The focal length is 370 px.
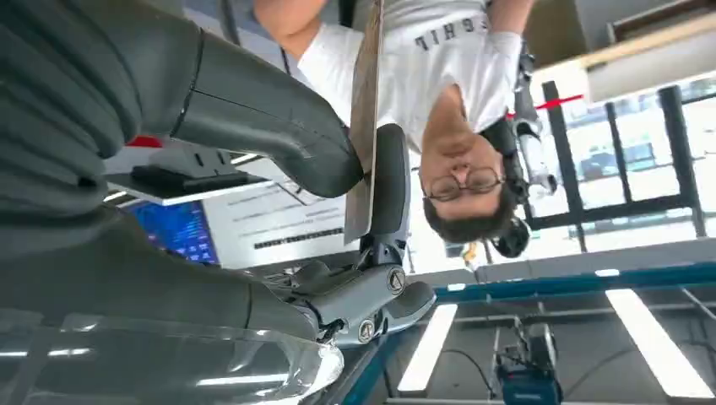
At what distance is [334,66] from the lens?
2.451 feet

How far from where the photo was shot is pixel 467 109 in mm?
874

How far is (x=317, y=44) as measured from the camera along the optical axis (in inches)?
28.23

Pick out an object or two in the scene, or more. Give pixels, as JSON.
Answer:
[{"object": "card", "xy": [364, 119]}]

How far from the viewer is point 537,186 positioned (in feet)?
5.273

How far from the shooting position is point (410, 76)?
79.2cm

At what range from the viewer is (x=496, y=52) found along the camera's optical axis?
2.825 feet

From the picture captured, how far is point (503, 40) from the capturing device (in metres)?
0.863

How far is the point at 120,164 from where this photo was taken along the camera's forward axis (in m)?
1.150

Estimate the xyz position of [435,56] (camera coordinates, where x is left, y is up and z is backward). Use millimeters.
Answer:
(-170, 329, -809)

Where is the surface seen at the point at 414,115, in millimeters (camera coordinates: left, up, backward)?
(-122, 197, -798)
